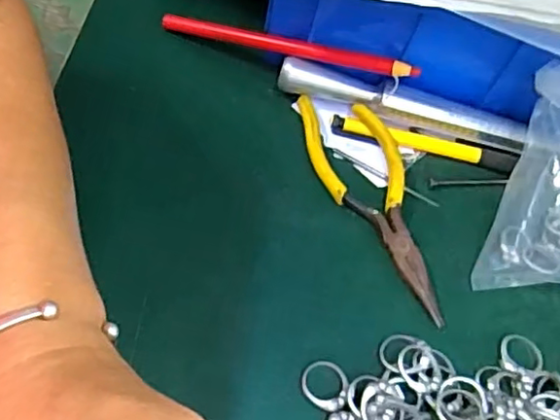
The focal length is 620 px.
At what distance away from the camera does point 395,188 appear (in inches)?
13.41

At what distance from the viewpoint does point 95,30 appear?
0.376 m

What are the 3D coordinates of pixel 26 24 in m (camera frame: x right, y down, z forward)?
(-0.117, -0.086, 0.270)

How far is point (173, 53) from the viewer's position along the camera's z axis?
0.386 metres

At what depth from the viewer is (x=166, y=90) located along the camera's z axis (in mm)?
369

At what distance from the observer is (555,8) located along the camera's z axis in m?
0.304

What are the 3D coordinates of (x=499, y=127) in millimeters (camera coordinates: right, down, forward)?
(125, -49, 367)

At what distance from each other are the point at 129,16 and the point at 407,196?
209mm

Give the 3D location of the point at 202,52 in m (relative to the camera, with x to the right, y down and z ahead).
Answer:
(-0.051, -0.102, 0.390)

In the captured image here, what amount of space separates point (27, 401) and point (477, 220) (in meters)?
0.257

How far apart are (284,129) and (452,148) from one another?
9.9 cm

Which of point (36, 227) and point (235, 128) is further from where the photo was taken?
point (235, 128)

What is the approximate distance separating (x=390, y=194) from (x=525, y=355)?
0.102 m

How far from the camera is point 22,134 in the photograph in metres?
0.242

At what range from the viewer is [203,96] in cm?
37.2

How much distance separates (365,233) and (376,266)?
0.064 ft

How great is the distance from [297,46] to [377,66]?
0.048 metres

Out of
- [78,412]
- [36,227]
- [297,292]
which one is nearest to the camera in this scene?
[78,412]

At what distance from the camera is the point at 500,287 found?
0.335m

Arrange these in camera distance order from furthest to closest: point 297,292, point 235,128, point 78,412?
point 235,128
point 297,292
point 78,412

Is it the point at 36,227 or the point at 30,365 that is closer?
the point at 30,365

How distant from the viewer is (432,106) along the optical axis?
14.42 inches

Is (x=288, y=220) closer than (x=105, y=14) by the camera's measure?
Yes
